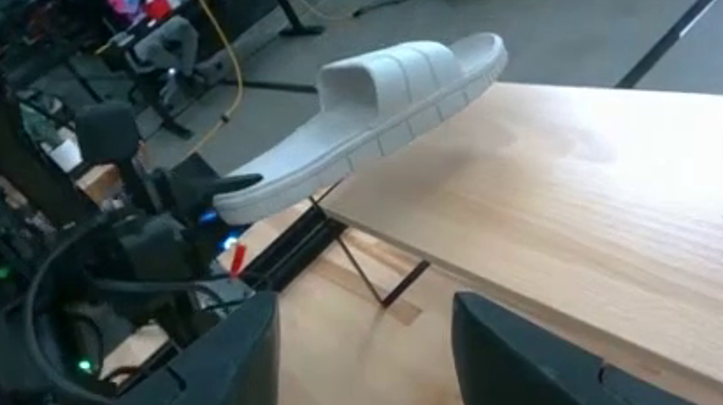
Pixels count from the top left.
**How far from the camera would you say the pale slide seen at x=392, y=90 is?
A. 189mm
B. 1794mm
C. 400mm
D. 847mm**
C.

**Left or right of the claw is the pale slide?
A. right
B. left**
A.

